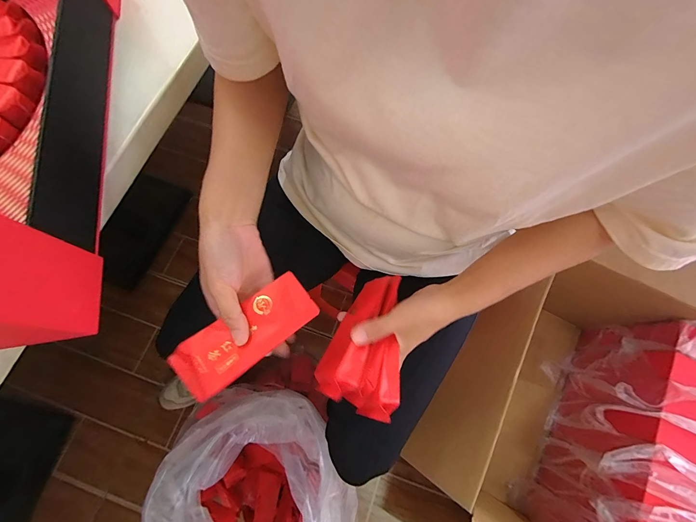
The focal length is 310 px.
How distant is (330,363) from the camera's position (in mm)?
335

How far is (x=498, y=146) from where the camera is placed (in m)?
0.205

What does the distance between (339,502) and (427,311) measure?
54.7 centimetres

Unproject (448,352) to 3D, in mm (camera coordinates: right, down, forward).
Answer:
(151, 138, 465)

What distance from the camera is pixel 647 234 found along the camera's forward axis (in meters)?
0.266

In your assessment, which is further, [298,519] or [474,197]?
[298,519]

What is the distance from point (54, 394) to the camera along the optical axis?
771mm

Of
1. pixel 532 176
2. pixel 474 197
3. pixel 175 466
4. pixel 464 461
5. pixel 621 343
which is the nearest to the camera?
pixel 532 176

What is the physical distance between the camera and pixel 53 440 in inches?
34.43

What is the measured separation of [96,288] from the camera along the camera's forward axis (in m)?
0.265

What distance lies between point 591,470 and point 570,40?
3.186 feet

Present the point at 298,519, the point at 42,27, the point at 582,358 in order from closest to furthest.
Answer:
the point at 42,27 → the point at 298,519 → the point at 582,358

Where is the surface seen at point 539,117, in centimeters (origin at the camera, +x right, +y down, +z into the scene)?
(11.4, -8.6, 18.4)

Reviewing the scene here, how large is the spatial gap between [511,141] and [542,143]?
0.018 meters

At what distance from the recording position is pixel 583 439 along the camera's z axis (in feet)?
2.605

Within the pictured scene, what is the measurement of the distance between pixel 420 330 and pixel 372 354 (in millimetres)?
56

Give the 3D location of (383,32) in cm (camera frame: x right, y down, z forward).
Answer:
(2.1, -13.4, 18.1)

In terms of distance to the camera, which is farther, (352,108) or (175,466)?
(175,466)

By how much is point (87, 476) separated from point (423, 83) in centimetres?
126.1

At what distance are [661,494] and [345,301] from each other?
2.685ft

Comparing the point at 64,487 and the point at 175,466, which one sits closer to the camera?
the point at 175,466

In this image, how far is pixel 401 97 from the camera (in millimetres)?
207

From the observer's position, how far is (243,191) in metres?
0.316
